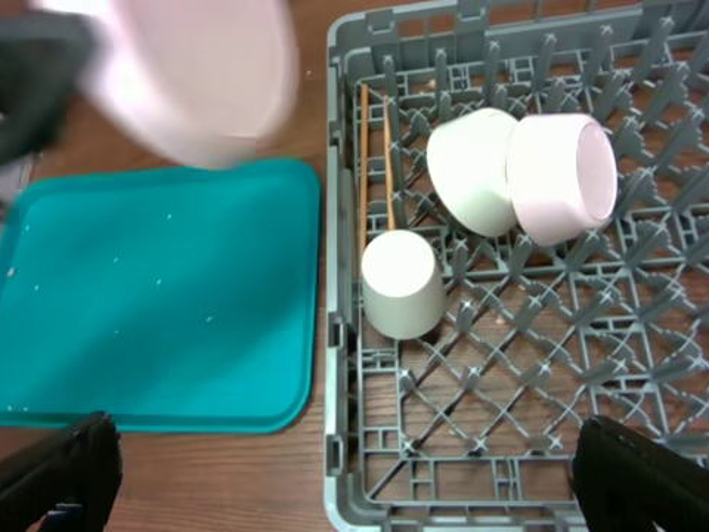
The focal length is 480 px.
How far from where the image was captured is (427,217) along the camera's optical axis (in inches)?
20.08

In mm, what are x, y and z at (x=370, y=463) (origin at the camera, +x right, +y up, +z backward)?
(14, -178, -433)

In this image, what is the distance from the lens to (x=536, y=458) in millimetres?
407

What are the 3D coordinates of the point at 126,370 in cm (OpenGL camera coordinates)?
(-24.6, -11.2, -51.1)

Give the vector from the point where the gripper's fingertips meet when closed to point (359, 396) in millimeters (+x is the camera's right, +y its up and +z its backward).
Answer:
(7, -87, -353)

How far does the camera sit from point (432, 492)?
0.414 meters

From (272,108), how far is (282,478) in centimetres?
33.6

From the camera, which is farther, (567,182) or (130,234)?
(130,234)

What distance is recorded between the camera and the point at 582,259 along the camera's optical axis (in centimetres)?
43.8

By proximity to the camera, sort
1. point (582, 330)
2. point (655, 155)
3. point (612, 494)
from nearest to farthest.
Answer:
point (612, 494)
point (582, 330)
point (655, 155)

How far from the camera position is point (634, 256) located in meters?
0.434

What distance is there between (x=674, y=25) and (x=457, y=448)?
0.493 m

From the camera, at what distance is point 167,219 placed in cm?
57.1

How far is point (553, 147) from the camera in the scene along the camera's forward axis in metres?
0.380

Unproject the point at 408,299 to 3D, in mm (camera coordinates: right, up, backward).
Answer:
(41, -25, -364)

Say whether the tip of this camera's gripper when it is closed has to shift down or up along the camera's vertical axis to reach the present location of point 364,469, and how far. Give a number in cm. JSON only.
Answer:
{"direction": "down", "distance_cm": 14.8}

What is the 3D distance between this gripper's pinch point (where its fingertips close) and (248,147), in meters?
0.206

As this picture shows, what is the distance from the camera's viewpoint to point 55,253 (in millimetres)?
581

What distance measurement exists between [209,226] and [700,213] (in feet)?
1.674

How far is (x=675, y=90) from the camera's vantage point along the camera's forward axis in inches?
18.79

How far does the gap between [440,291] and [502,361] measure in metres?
0.101

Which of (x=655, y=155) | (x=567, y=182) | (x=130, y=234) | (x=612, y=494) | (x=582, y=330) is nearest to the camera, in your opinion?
(x=612, y=494)

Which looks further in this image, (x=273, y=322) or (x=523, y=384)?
(x=273, y=322)

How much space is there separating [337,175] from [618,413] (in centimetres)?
31.8

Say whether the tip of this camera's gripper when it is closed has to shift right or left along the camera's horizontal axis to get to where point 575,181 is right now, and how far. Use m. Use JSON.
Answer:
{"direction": "right", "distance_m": 0.172}

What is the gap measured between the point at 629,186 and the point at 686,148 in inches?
4.03

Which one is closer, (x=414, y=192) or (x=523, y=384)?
(x=523, y=384)
